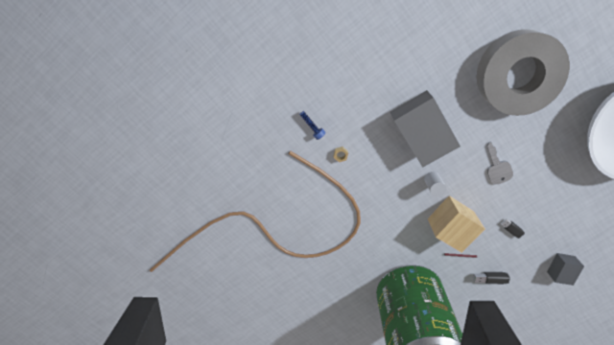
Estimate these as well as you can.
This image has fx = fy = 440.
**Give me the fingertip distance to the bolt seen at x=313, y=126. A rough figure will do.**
I'd put it at 30 centimetres.

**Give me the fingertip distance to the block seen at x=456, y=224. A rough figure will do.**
I'd put it at 33 centimetres.

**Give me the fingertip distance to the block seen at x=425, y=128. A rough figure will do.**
I'd put it at 30 centimetres.

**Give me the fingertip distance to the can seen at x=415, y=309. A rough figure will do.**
I'd put it at 33 centimetres.

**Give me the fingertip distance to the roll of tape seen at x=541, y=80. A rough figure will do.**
I'd put it at 35 centimetres.

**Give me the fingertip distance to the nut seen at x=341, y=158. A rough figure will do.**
I'd put it at 31 centimetres.

